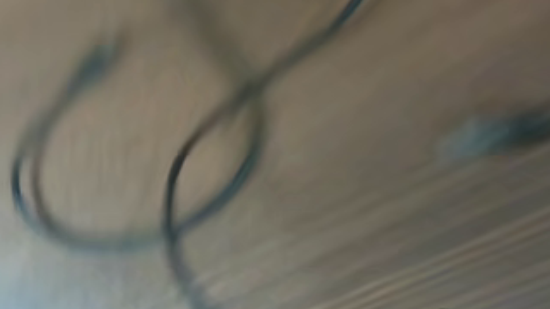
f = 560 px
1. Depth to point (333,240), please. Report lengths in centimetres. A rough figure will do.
Approx. 21 cm.
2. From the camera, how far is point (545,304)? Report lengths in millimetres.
Approx. 199 mm.
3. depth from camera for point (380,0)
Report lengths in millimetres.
Approx. 231 mm.
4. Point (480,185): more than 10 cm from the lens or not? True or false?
True.
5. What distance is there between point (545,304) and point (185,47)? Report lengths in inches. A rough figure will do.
Approx. 6 in.
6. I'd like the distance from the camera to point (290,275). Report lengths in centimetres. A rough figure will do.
Approx. 21 cm.
